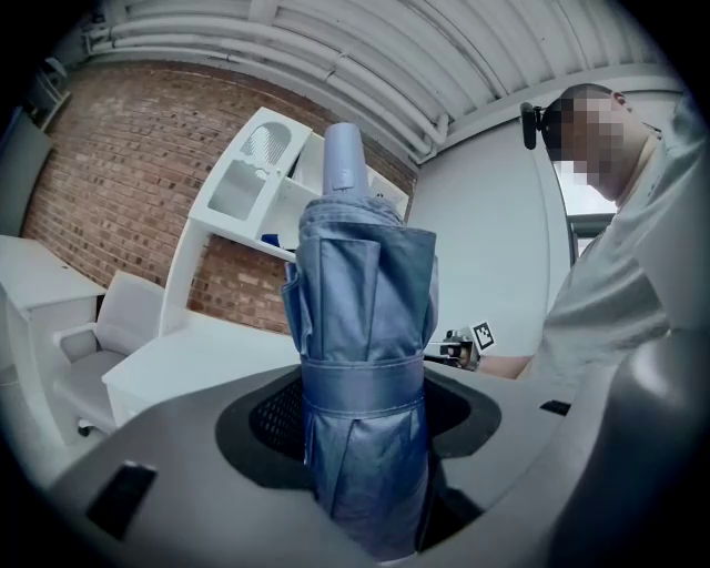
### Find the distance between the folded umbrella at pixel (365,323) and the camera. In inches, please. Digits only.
2.9

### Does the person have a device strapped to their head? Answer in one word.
Yes

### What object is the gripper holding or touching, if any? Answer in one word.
Umbrella

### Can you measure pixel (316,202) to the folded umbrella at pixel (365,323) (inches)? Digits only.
2.7

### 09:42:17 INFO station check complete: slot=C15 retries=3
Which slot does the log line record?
The log line records slot C15.

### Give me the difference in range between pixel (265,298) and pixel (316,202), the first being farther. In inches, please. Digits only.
32.2

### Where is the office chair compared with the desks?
The office chair is between two white desks.

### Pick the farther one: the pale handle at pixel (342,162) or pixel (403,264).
pale handle at pixel (342,162)

